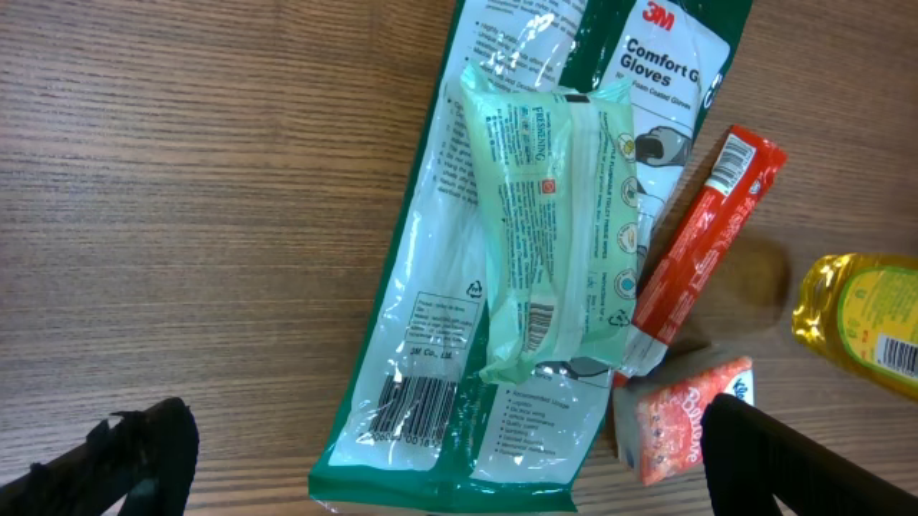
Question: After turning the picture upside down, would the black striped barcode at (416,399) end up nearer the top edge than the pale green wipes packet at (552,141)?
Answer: yes

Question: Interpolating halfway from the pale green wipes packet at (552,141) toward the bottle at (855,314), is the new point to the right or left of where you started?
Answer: right

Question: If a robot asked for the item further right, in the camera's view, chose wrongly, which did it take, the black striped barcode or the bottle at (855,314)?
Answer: the black striped barcode

